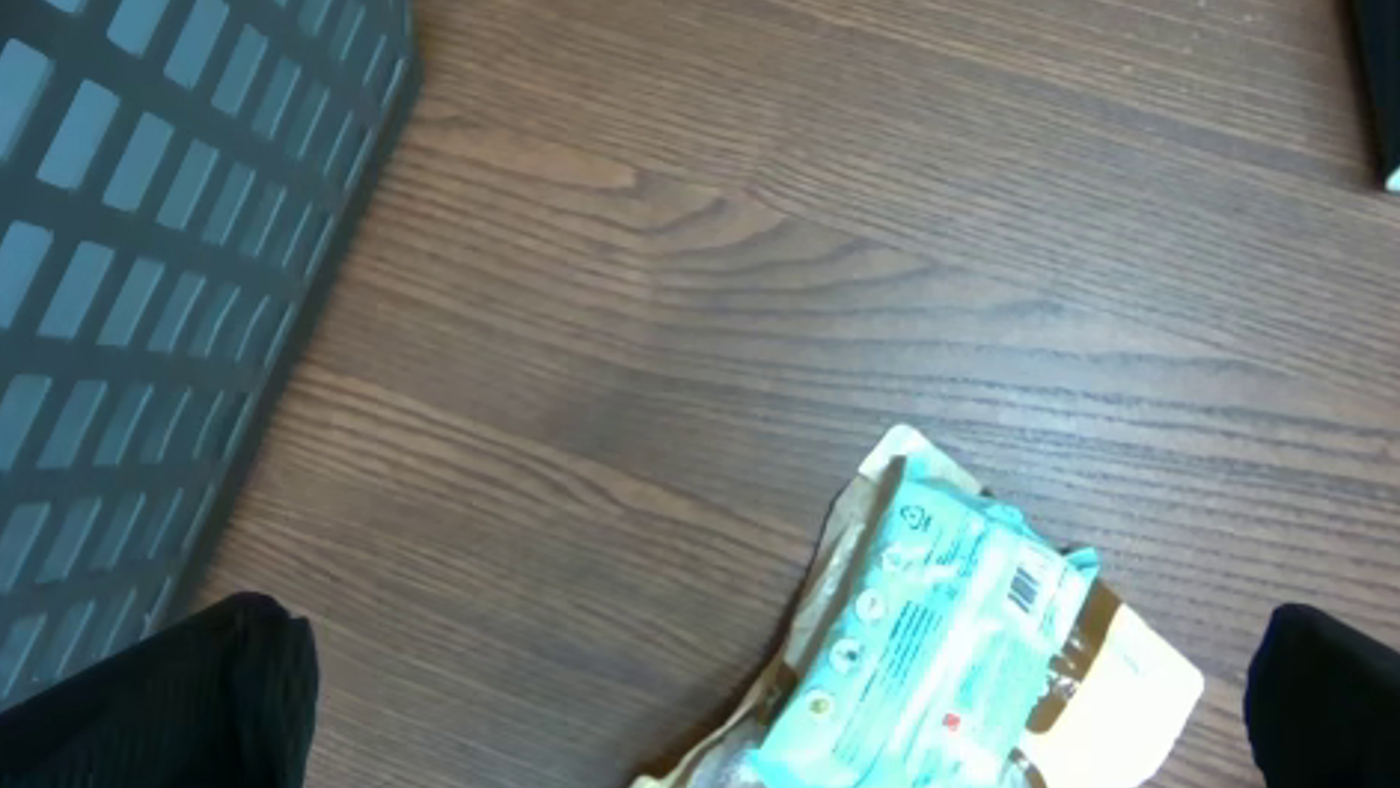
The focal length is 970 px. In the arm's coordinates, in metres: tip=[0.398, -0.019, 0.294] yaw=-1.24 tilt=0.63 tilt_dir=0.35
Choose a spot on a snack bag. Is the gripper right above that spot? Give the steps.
Snack bag: at (973, 697)
Spot straight below the gripper: (770, 525)
Error right in the picture ≈ 0.071 m
Error up in the picture ≈ -0.056 m
Picture right, in the arm's axes = (cos(yaw), sin(yaw)) = (cos(-1.24), sin(-1.24)) = (0.325, -0.946)
Picture up, in the arm's axes = (-sin(yaw), cos(yaw)) = (0.946, 0.325)
Move = error right × picture right + error up × picture up = 0.071 × (0.325, -0.946) + (-0.056) × (0.946, 0.325) = (-0.030, -0.085) m
New position = tip + move = (0.398, -0.019) + (-0.030, -0.085) = (0.368, -0.104) m
Length of the move = √((-0.030)² + (-0.085)²) = 0.090 m
Lined up (within 0.02 m)? 0.090 ≥ 0.02, so no
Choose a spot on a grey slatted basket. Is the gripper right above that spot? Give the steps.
Grey slatted basket: at (114, 75)
Spot straight below the gripper: (770, 525)
Error right in the picture ≈ -0.159 m
Error up in the picture ≈ 0.112 m
Picture right, in the arm's axes = (cos(yaw), sin(yaw)) = (cos(-1.24), sin(-1.24)) = (0.325, -0.946)
Picture up, in the arm's axes = (-sin(yaw), cos(yaw)) = (0.946, 0.325)
Move = error right × picture right + error up × picture up = -0.159 × (0.325, -0.946) + 0.112 × (0.946, 0.325) = (0.054, 0.187) m
New position = tip + move = (0.398, -0.019) + (0.054, 0.187) = (0.452, 0.168) m
Length of the move = √(0.054² + 0.187²) = 0.195 m
Lined up (within 0.02 m)? 0.195 ≥ 0.02, so no
